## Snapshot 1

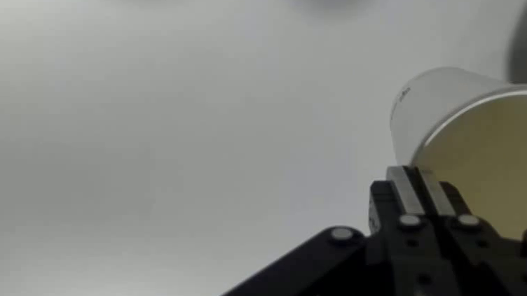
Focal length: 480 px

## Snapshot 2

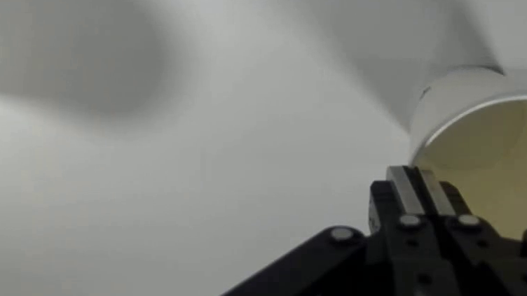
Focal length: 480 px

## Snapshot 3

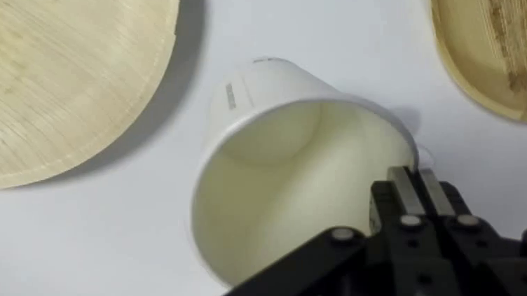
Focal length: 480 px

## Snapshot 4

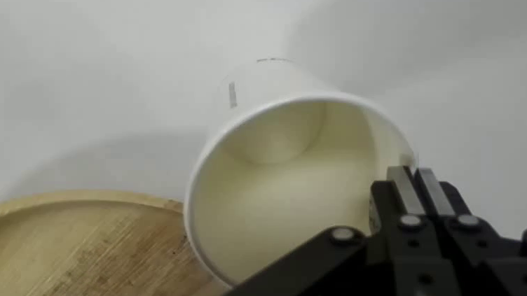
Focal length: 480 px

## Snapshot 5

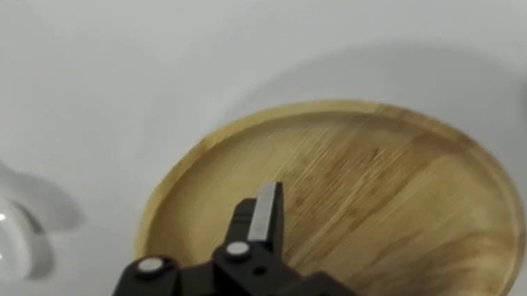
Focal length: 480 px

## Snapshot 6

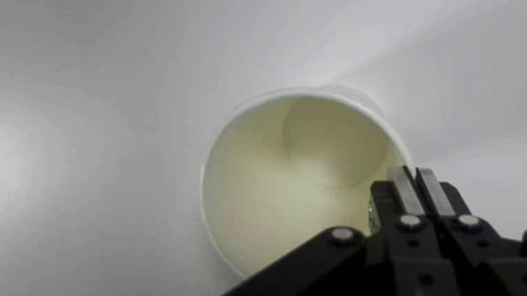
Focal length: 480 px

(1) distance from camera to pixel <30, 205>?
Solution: About 318 mm.
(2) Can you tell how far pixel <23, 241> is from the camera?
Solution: About 330 mm.
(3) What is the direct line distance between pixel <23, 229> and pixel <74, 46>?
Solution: About 131 mm.
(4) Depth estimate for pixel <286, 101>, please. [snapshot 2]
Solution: About 240 mm.
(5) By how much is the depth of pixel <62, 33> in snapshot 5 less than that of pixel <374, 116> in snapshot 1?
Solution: 47 mm.
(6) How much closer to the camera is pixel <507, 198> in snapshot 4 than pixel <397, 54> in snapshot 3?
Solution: 84 mm.
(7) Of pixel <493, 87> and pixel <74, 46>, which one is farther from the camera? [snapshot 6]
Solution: Pixel <74, 46>.
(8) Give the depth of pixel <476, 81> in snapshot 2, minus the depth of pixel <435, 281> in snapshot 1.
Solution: 96 mm.
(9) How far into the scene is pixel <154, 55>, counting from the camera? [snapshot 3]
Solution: About 318 mm.
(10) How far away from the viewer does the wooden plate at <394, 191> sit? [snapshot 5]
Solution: About 309 mm.
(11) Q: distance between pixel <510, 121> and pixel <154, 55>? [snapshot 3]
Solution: About 321 mm.
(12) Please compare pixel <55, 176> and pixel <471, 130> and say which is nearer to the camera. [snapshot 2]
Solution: Pixel <471, 130>.
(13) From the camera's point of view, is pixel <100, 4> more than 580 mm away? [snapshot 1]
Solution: No.
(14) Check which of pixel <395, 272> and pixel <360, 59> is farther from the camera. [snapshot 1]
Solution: Pixel <360, 59>.
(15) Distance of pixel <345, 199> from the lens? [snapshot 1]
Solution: About 347 mm.
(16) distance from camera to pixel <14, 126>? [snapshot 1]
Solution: About 316 mm.
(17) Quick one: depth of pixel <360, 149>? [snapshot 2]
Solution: About 246 mm.
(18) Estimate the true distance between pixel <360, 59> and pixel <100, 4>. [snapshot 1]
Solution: About 151 mm.
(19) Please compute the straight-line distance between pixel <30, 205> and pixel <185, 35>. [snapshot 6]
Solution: About 156 mm.
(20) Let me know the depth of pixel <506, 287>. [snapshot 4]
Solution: About 89 mm.
